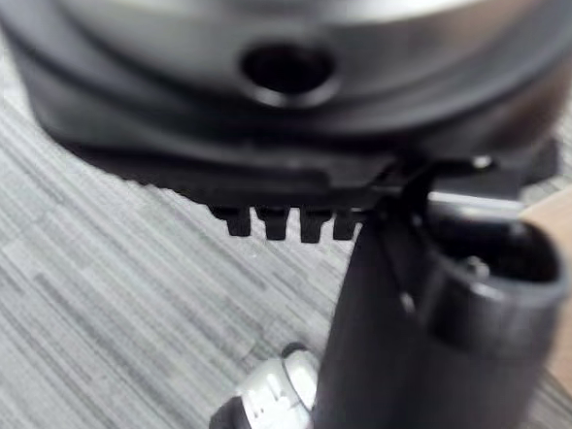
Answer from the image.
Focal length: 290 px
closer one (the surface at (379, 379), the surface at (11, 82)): the surface at (379, 379)
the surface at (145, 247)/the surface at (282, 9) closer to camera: the surface at (282, 9)
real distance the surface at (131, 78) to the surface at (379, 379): 68 millimeters
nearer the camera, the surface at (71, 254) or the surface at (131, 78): the surface at (131, 78)
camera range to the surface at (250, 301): 542 millimeters
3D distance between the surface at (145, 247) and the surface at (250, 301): 231 millimeters
